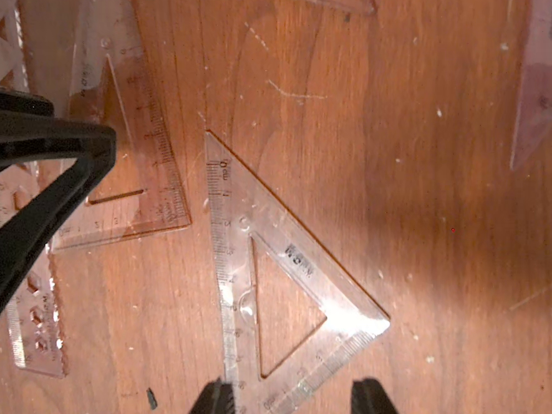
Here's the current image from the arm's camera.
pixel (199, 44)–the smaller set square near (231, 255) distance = 3 in
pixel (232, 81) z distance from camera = 5 in
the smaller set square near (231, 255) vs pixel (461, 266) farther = The smaller set square near (231, 255)
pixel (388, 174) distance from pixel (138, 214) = 4 in
